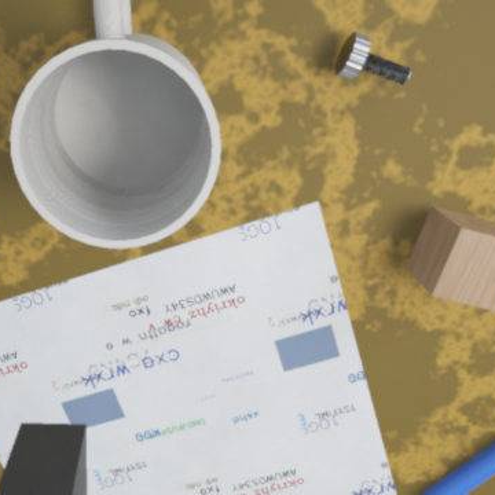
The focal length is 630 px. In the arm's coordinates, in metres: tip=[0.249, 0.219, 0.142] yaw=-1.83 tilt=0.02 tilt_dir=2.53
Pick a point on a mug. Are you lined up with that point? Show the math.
Mug: pixel (116, 136)
Going straight down, the gripper lands at: (105, 190)
Error right in the image ≈ 0.006 m
Error up in the image ≈ 0.027 m
Image right, in the arm's axes = (cos(yaw), sin(yaw)) = (cos(-1.83), sin(-1.83)) = (-0.256, -0.967)
Image up, in the arm's axes = (-sin(yaw), cos(yaw)) = (0.967, -0.256)
Move = error right × image right + error up × image up = 0.006 × (-0.256, -0.967) + 0.027 × (0.967, -0.256) = (0.025, -0.013) m
Target = tip + move = (0.249, 0.219) + (0.025, -0.013) = (0.274, 0.206) m
Length of the move = √(0.025² + (-0.013)²) = 0.028 m
Lined up (within 0.02 m)? 0.028 ≥ 0.02, so no
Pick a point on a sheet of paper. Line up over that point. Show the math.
Sheet of paper: pixel (187, 369)
Going straight down, the gripper lands at: (105, 190)
Error right in the image ≈ 0.044 m
Error up in the image ≈ -0.098 m
Image right, in the arm's axes = (cos(yaw), sin(yaw)) = (cos(-1.83), sin(-1.83)) = (-0.256, -0.967)
Image up, in the arm's axes = (-sin(yaw), cos(yaw)) = (0.967, -0.256)
Move = error right × image right + error up × image up = 0.044 × (-0.256, -0.967) + (-0.098) × (0.967, -0.256) = (-0.106, -0.017) m
Target = tip + move = (0.249, 0.219) + (-0.106, -0.017) = (0.143, 0.202) m
Length of the move = √((-0.106)² + (-0.017)²) = 0.107 m
Lined up before the move (within 0.02 m)? 0.107 ≥ 0.02, so no
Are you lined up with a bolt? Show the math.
Bolt: pixel (371, 63)
Going straight down, the gripper lands at: (105, 190)
Error right in the image ≈ 0.117 m
Error up in the image ≈ 0.063 m
Image right, in the arm's axes = (cos(yaw), sin(yaw)) = (cos(-1.83), sin(-1.83)) = (-0.256, -0.967)
Image up, in the arm's axes = (-sin(yaw), cos(yaw)) = (0.967, -0.256)
Move = error right × image right + error up × image up = 0.117 × (-0.256, -0.967) + 0.063 × (0.967, -0.256) = (0.031, -0.129) m
Target = tip + move = (0.249, 0.219) + (0.031, -0.129) = (0.280, 0.090) m
Length of the move = √(0.031² + (-0.129)²) = 0.133 m
Lined up (within 0.02 m)? 0.133 ≥ 0.02, so no
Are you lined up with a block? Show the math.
Block: pixel (468, 259)
Going straight down, the gripper lands at: (105, 190)
Error right in the image ≈ 0.164 m
Error up in the image ≈ -0.018 m
Image right, in the arm's axes = (cos(yaw), sin(yaw)) = (cos(-1.83), sin(-1.83)) = (-0.256, -0.967)
Image up, in the arm's axes = (-sin(yaw), cos(yaw)) = (0.967, -0.256)
Move = error right × image right + error up × image up = 0.164 × (-0.256, -0.967) + (-0.018) × (0.967, -0.256) = (-0.059, -0.154) m
Target = tip + move = (0.249, 0.219) + (-0.059, -0.154) = (0.190, 0.065) m
Length of the move = √((-0.059)² + (-0.154)²) = 0.165 m
Lined up (within 0.02 m)? 0.165 ≥ 0.02, so no
